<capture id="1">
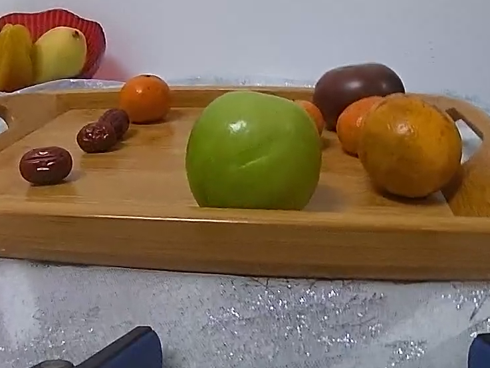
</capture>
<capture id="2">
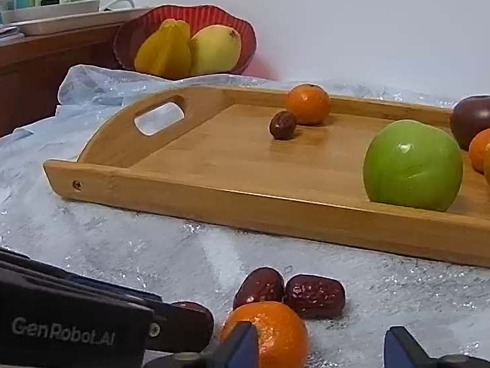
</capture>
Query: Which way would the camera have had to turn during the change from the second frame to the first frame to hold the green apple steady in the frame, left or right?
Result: left
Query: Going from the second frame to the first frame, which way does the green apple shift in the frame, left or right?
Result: left
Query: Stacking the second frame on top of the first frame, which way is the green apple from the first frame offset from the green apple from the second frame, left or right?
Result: left
